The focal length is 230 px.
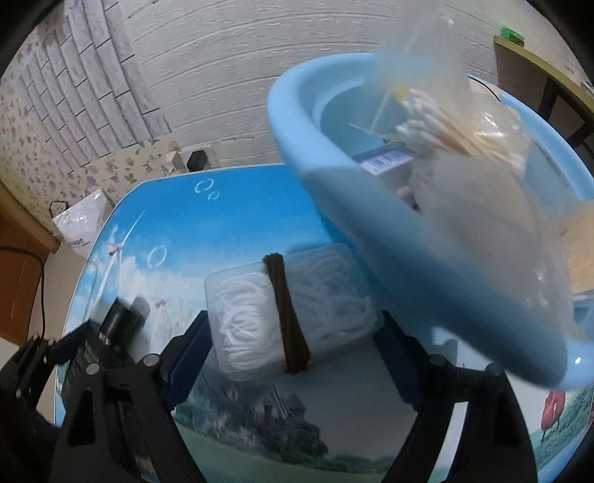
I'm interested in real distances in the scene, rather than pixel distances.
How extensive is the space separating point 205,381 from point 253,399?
3.1 cm

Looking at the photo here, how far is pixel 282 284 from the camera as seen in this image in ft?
0.335

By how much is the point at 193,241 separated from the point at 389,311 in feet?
0.493

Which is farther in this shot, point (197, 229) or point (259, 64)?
point (259, 64)

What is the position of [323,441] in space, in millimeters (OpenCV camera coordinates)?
(16, 100, 88)

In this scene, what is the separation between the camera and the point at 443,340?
0.107 meters

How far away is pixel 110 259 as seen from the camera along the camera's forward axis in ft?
0.577

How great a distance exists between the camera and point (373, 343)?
0.114 m

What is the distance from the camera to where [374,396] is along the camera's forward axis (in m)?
0.099

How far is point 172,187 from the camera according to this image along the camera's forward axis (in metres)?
0.216

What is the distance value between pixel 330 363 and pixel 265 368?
0.137 feet

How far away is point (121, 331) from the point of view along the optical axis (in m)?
0.116

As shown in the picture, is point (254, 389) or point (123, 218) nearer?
point (254, 389)

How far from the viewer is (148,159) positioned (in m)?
0.618

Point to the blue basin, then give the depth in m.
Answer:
[427, 268], 0.040 m

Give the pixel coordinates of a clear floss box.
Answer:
(329, 303)

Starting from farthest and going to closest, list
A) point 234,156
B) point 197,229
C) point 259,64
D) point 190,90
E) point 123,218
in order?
point 234,156 → point 190,90 → point 259,64 → point 123,218 → point 197,229

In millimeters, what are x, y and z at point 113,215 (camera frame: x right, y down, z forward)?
(-224, -44, 214)

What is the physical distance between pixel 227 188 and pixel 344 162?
16.9 centimetres
